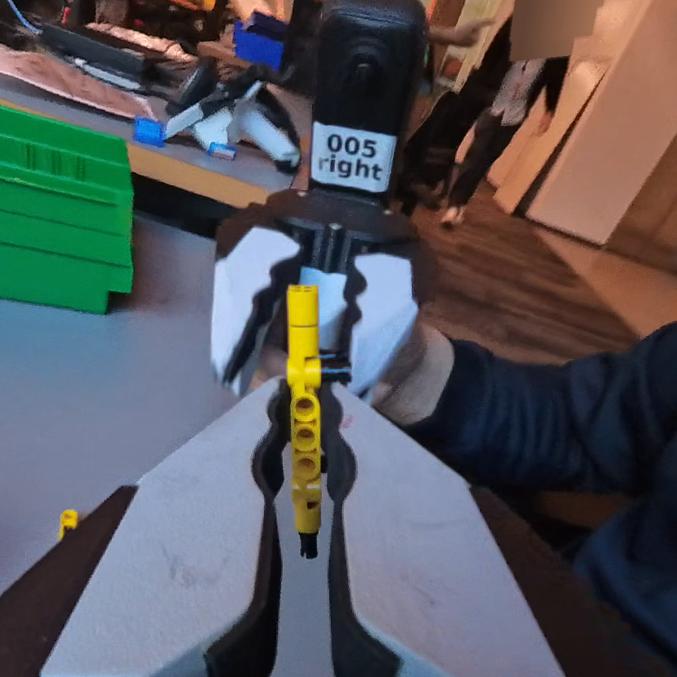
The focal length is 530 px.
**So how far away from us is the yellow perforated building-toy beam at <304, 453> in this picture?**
About 134 mm from the camera.

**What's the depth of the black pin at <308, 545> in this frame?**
I'd estimate 144 mm.

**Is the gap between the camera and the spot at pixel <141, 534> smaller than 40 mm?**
No

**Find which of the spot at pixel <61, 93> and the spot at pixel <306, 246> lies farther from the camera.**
It would be the spot at pixel <61, 93>.

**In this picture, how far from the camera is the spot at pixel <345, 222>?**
It's roughly 260 mm from the lens.

